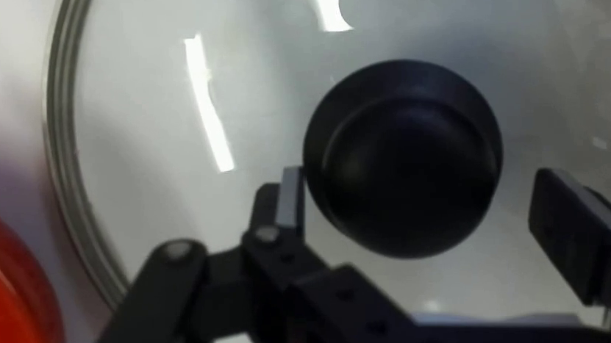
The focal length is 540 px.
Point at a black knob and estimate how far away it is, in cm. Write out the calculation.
Position in the image: (401, 158)
Edge pixels: (309, 121), (493, 191)
Apparent span = √((493 − 309)² + (191 − 121)²) = 197 px
Physical span ≈ 5.5 cm
Depth = focal length × physical span ÷ apparent span = 540 × 5.5 ÷ 197 = 15.1 cm
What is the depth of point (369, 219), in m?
0.149
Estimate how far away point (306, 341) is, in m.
0.100
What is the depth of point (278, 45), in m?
0.193
